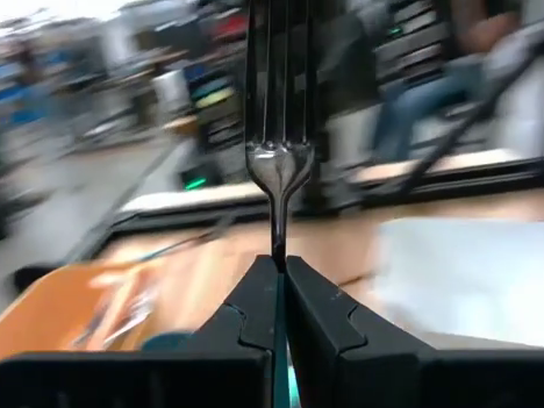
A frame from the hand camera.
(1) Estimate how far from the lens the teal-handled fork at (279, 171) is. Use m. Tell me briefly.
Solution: Looking through the camera, the teal-handled fork at (279, 171) is about 0.107 metres away.
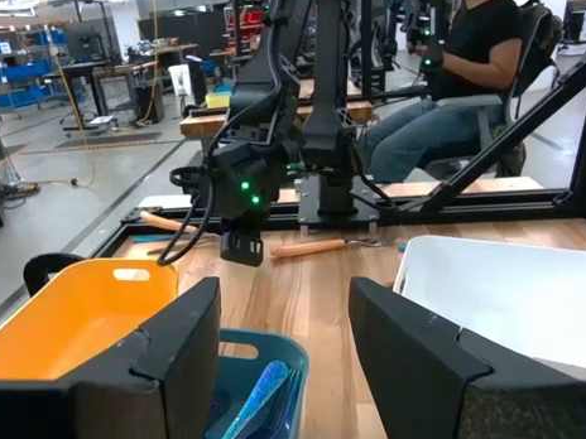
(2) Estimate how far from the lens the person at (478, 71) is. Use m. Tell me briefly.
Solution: Looking through the camera, the person at (478, 71) is about 1.663 metres away.
